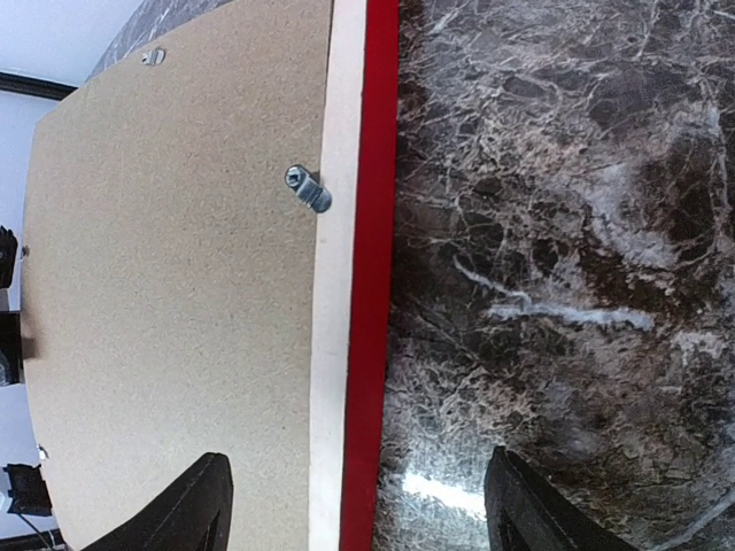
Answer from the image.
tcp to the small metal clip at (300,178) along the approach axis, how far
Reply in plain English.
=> Measured along the approach axis, the fingertips are short of the small metal clip at (300,178) by 7.4 cm.
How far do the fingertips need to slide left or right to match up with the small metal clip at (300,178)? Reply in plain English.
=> To be in line with the small metal clip at (300,178), the fingertips should slide 2.1 cm left.
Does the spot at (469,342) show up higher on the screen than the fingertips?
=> Yes.
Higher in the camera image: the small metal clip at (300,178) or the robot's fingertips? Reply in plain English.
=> In the camera image, the small metal clip at (300,178) appears higher than the robot's fingertips.
